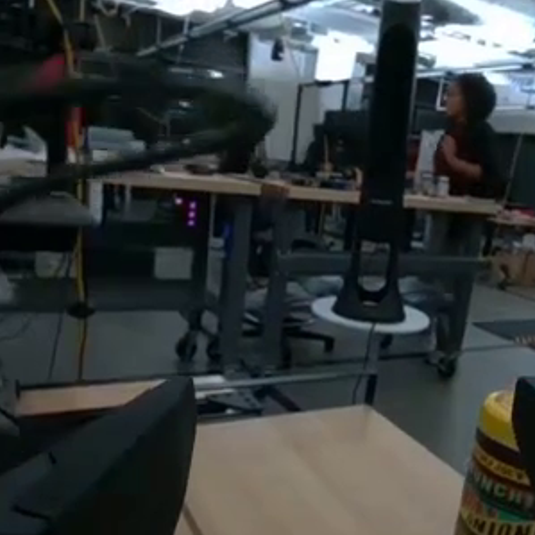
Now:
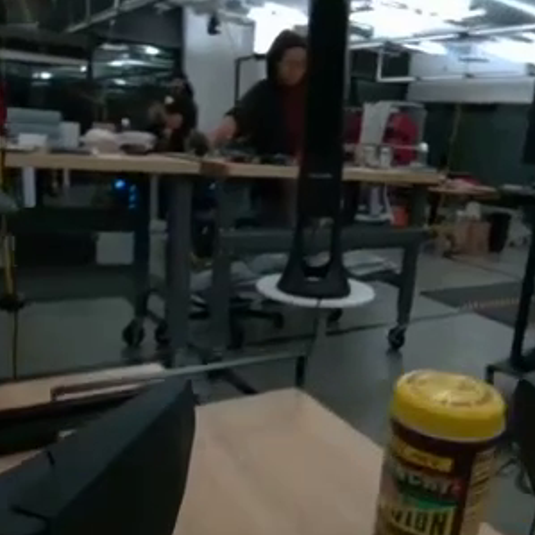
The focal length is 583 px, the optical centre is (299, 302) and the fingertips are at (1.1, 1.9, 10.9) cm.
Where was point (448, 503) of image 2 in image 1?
[530, 517]
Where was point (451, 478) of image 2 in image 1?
[532, 493]
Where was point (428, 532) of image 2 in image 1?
out of view
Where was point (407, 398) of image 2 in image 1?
[496, 413]
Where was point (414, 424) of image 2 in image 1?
[501, 439]
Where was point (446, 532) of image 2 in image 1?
out of view
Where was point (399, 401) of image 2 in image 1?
[488, 417]
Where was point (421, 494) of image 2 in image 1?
[505, 506]
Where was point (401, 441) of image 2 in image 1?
[487, 454]
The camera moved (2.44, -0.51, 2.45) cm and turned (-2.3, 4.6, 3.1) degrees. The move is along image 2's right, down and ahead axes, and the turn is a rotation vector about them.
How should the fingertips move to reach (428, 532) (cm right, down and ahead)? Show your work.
In image 1: out of view, so can't triangulate
Estimated depth ≈ 25.2 cm
Right of the camera = (x - centre x) × depth / focal length = (428 - 299) × 25.2 / 583 = 5.6 cm
Down from the camera = (y - centre y) × depth / focal length = (532 - 302) × 25.2 / 583 = 9.9 cm
From the fingertips = (right, down, depth) - fingertips = (5.6, 9.9, 25.2) - (1.1, 1.9, 10.9) = (4.5, 8.0, 14.3) cm
Between the fingers? no
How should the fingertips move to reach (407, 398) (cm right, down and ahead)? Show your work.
In image 1: (496, 413)
Lens distortion: small
Without the rotation = (496, 413) rotated by (2.3, -4.6, -3.1) degrees = (449, 377)
Disparity in x = 449 - 407 = 42 px
Pixels from centre = 449 - 299 = 150 px
Depth = (focal length × move right - pixels from centre × move ahead) / disparity = (583 × 2.44 - 150 × 2.45) / 42 = (1422.52 - 367.5) / 42 = 1055.02 / 42 = 25.1 cm
Right of the camera = (x - centre x) × depth / focal length = (407 - 299) × 25.1 / 583 = 4.6 cm
Down from the camera = (y - centre y) × depth / focal length = (398 - 302) × 25.1 / 583 = 4.1 cm
From the fingertips = (right, down, depth) - fingertips = (4.6, 4.1, 25.1) - (1.1, 1.9, 10.9) = (3.5, 2.2, 14.2) cm
Between the fingers? no
